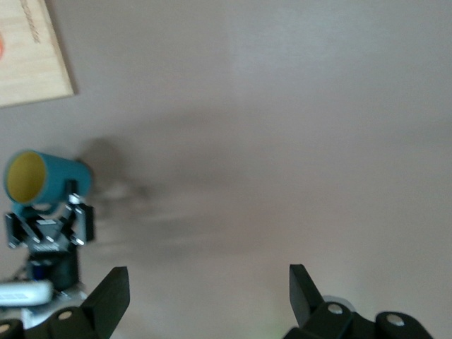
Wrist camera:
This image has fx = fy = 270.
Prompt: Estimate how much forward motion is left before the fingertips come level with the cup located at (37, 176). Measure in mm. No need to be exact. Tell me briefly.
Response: The cup located at (37, 176) is 257 mm ahead.

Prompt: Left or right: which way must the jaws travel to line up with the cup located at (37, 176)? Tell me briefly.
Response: Left, that's it.

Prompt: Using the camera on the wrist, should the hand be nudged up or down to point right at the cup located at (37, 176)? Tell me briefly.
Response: In the picture, up.

